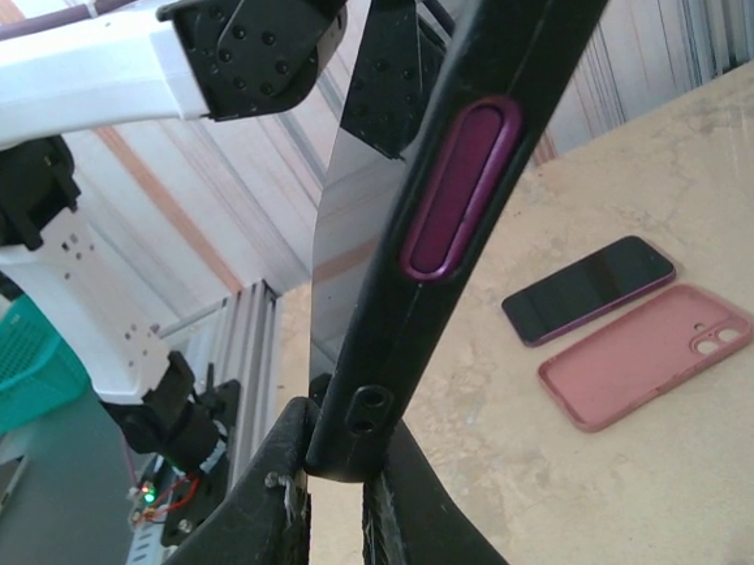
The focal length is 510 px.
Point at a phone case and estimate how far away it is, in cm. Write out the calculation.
Position in the image: (683, 331)
Edge pixels: (559, 404), (729, 304)
Apparent size = sqrt((729 - 559)**2 + (404 - 304)**2) = 197 px
Physical size ~ 15.2 cm
Distance = focal length * physical size / apparent size = 510 * 15.2 / 197 = 39.4 cm
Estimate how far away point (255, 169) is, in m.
0.75
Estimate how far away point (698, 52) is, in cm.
67.2
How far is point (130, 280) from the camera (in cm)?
84.9
